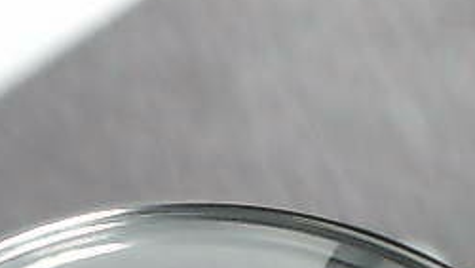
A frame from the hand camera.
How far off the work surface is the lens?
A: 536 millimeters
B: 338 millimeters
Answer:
B: 338 millimeters
